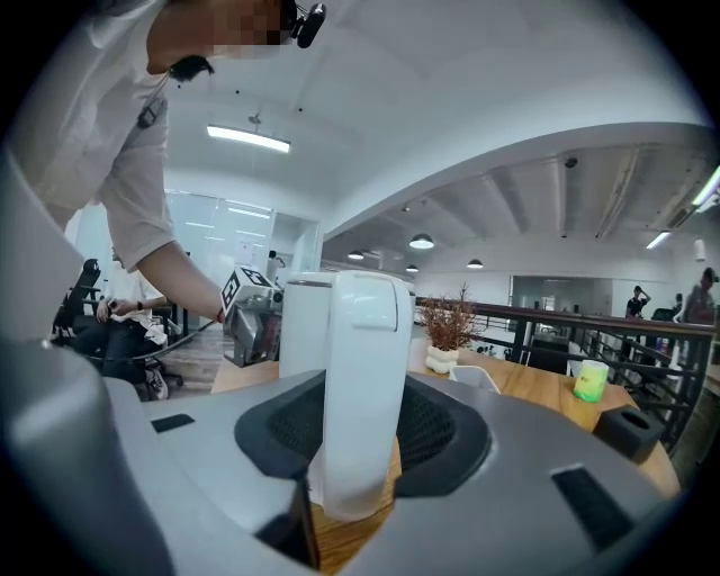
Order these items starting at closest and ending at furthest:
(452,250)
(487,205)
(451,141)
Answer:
1. (451,141)
2. (487,205)
3. (452,250)

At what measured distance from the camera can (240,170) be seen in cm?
257.4

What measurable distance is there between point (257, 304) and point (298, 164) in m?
4.13

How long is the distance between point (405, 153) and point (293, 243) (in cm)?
324.3

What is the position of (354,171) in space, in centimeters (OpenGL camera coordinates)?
(-9.8, 222.1, -288.7)

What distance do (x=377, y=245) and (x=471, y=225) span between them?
3503mm

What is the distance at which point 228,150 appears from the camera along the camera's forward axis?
2315 mm

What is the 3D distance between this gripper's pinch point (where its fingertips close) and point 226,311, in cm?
25.1

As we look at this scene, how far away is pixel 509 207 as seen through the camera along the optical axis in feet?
11.23

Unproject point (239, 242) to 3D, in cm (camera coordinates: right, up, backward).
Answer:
(-229.1, 85.4, -277.1)

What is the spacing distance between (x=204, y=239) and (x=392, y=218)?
5033mm

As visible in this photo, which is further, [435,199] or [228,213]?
[435,199]

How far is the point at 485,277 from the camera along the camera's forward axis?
551.6cm

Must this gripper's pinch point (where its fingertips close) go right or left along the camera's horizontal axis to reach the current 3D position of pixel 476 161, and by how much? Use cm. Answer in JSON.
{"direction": "right", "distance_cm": 100.3}

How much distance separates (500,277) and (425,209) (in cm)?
367.8

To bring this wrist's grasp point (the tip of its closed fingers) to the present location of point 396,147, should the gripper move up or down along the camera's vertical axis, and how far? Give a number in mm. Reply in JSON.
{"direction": "up", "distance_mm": 1969}

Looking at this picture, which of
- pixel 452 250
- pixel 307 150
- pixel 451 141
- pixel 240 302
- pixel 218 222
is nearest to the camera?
pixel 240 302

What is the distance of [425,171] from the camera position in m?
1.50

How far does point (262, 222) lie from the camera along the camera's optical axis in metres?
2.98

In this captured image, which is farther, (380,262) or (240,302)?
(380,262)

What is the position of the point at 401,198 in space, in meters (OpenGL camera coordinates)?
(0.517, 1.121, -1.969)

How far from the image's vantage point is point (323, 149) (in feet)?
9.44

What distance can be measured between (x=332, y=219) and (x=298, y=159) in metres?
1.56

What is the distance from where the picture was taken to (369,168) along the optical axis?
2.47 m

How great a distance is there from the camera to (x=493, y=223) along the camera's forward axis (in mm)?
4362

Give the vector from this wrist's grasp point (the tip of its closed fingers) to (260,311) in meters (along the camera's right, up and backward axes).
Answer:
(-0.150, 0.016, -0.139)

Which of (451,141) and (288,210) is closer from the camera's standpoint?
(451,141)
